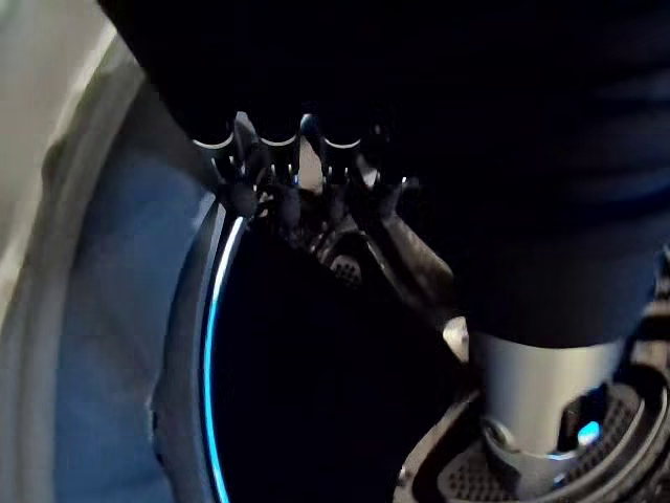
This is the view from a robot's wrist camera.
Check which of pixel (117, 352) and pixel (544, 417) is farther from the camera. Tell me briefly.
Pixel (117, 352) sits farther back.
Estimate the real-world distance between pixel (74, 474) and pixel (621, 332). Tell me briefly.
Roughly 20 cm.
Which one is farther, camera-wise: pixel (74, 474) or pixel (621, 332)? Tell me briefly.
Pixel (74, 474) sits farther back.
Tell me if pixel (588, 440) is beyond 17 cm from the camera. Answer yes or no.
No.
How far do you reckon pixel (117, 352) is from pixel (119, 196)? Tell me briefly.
The distance is about 7 cm.
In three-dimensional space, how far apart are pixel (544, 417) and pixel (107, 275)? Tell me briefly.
Approximately 19 cm.
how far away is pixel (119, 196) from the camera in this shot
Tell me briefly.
Maybe 13 cm.
